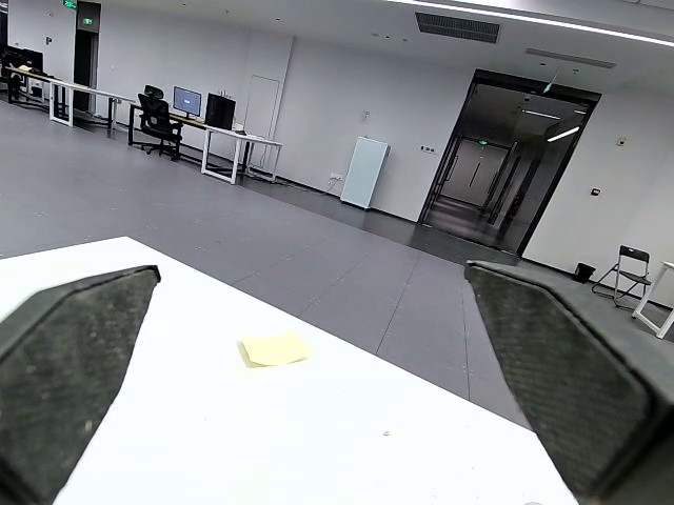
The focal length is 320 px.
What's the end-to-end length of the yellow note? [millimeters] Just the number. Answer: 83
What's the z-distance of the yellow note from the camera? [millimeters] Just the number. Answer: 412
